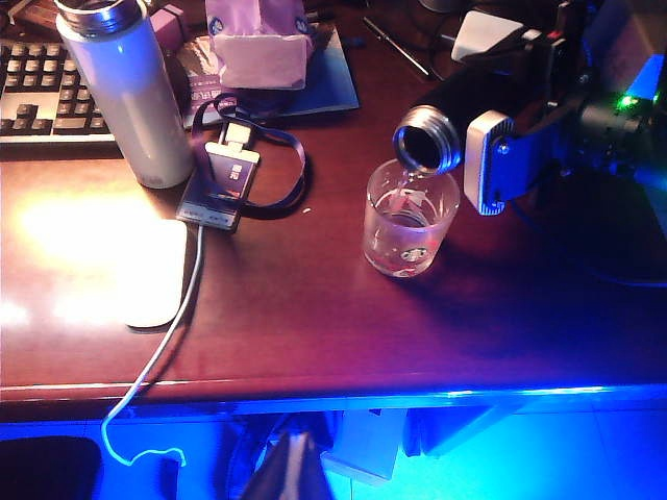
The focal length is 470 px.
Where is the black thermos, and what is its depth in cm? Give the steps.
Position in the image: (443, 120)
Endpoints: (402, 163), (501, 75)
Size in the image = √((501 − 402)² + (163 − 75)²) = 132 px
Actual size ≈ 9.9 cm
Depth = focal length × actual size ÷ size in the image = 470 × 9.9 ÷ 132 = 35.2 cm
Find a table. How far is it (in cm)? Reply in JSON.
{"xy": [313, 313], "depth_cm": 44.2}
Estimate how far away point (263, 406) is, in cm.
42.2
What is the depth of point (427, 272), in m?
0.47
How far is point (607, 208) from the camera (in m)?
0.51
